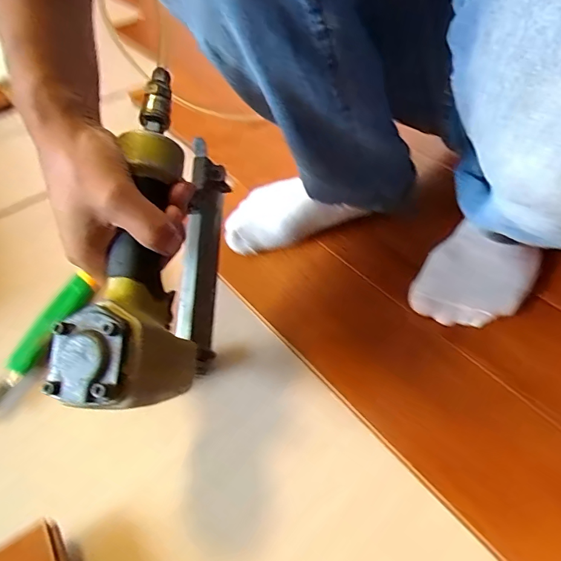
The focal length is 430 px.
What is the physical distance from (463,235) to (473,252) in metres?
0.025

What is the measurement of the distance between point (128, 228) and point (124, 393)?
0.105 meters

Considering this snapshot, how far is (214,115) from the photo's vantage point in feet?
2.233

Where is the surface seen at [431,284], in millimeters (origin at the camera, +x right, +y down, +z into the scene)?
(157, 4, 443)

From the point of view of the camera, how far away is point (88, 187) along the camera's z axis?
0.267 metres

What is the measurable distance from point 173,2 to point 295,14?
0.080m

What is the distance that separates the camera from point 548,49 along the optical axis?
0.424 ft

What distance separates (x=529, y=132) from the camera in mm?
150

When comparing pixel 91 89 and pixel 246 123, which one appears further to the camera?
pixel 246 123

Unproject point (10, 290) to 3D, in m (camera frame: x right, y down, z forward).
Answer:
(-0.446, 0.016, 0.705)

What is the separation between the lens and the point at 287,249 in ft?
1.710

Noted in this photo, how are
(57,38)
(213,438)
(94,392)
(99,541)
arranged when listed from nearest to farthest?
(94,392) < (57,38) < (99,541) < (213,438)

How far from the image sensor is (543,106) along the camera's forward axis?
140 mm

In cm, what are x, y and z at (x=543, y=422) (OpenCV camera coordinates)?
(24.0, 13.0, 38.8)

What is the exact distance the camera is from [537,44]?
0.131 meters

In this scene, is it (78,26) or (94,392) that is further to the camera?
(78,26)

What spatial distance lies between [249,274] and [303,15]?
0.286 meters

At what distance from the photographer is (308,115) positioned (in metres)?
0.345

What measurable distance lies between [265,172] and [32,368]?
20.01 inches

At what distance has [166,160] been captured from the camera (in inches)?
12.54

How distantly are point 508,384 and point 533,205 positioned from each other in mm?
296

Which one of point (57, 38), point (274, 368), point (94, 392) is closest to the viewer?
point (94, 392)

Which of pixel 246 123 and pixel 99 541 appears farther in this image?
pixel 246 123
